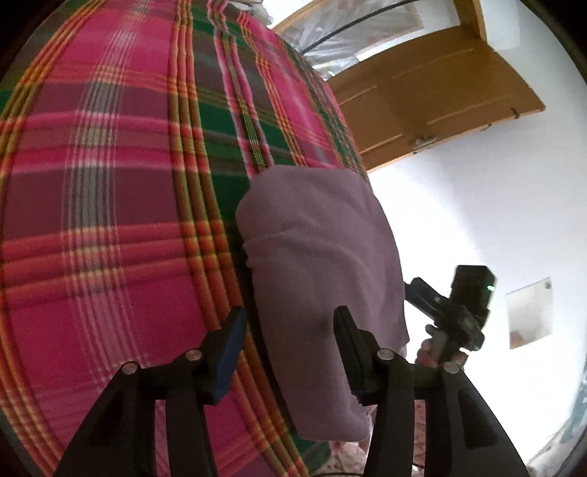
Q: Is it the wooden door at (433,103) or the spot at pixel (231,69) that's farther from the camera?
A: wooden door at (433,103)
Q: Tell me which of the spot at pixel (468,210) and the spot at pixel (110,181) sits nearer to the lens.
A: spot at pixel (110,181)
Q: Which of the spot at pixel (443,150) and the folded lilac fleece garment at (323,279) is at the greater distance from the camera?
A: spot at pixel (443,150)
